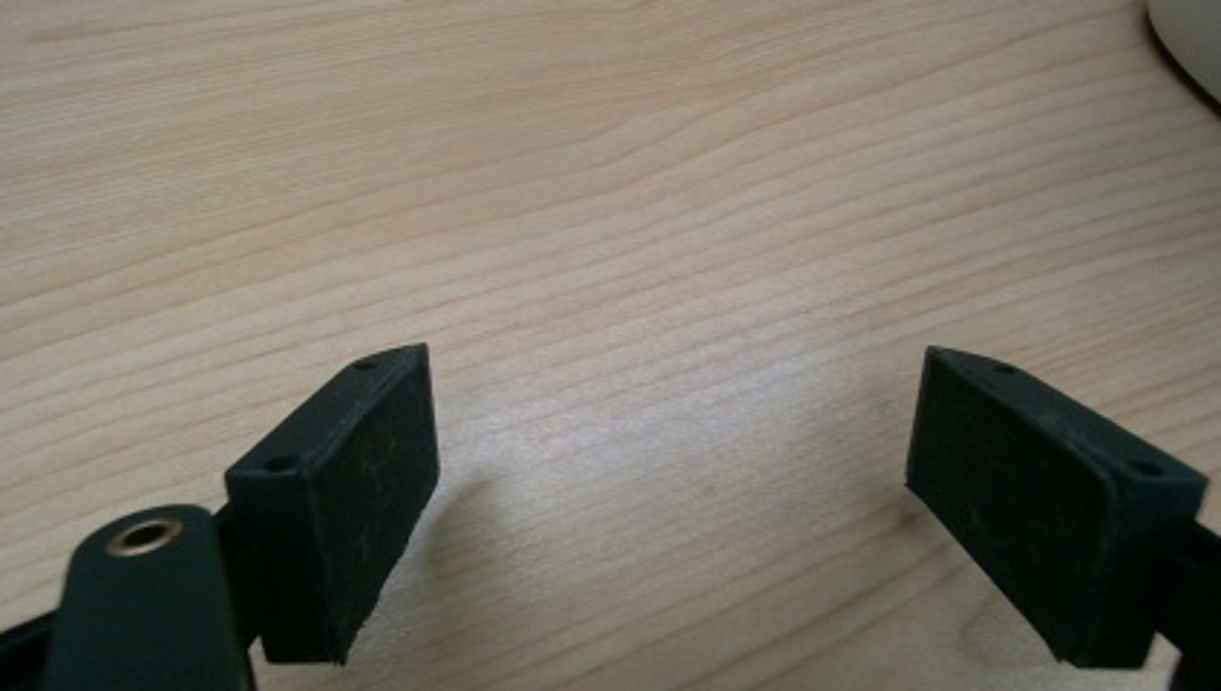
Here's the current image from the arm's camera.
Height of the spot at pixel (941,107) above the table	0.0 centimetres.
